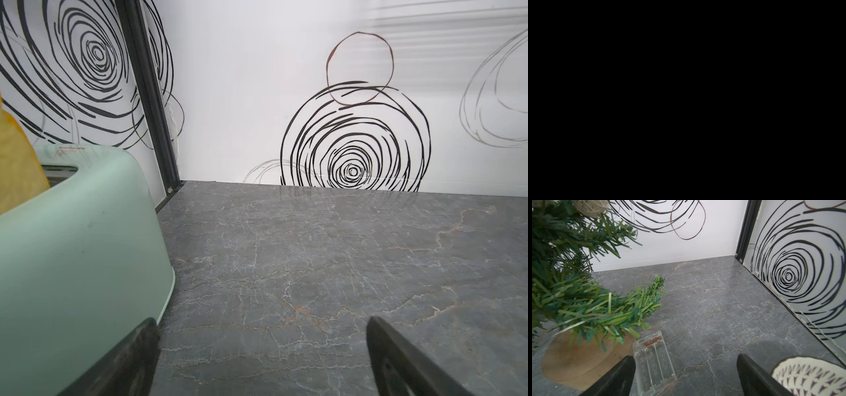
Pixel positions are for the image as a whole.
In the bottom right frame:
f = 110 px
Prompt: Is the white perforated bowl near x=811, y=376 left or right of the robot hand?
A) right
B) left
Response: A

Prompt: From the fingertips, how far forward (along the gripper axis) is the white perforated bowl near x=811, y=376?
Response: 1.1 centimeters

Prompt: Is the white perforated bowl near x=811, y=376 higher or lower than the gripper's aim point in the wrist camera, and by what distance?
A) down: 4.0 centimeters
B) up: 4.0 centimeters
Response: A

